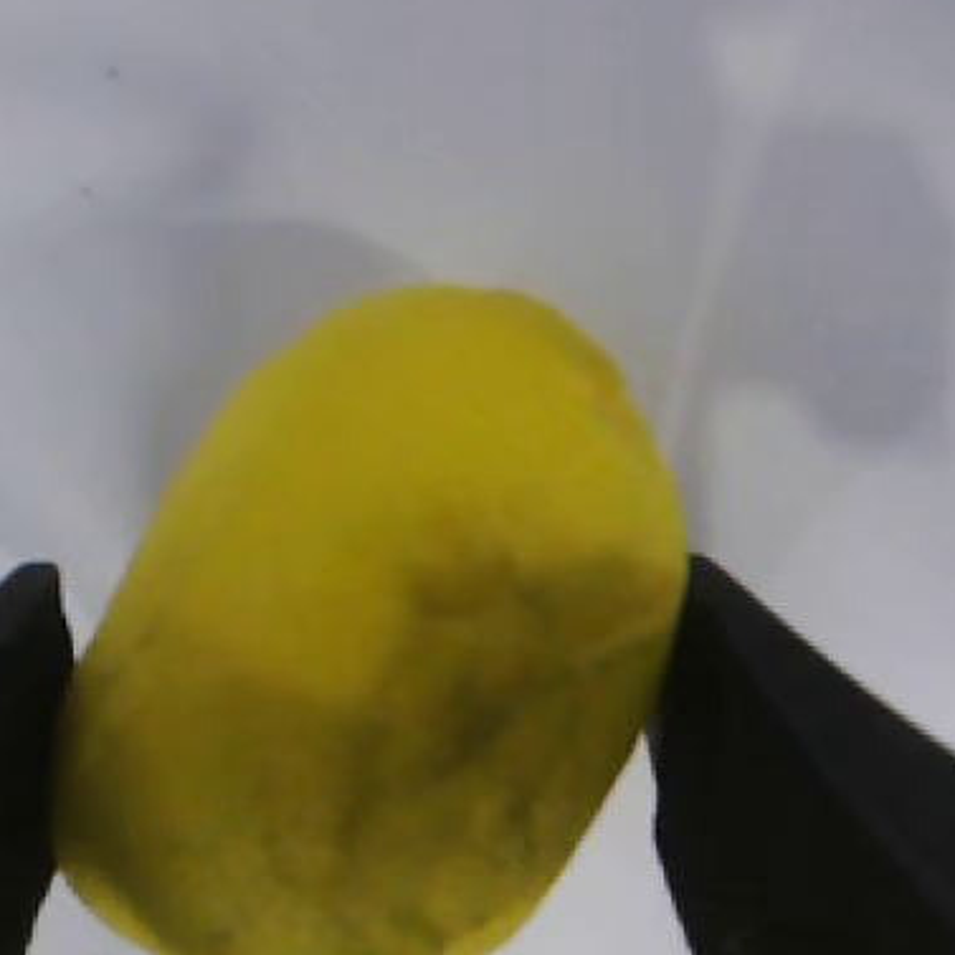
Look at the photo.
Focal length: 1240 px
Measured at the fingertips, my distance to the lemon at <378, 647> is 27 mm.
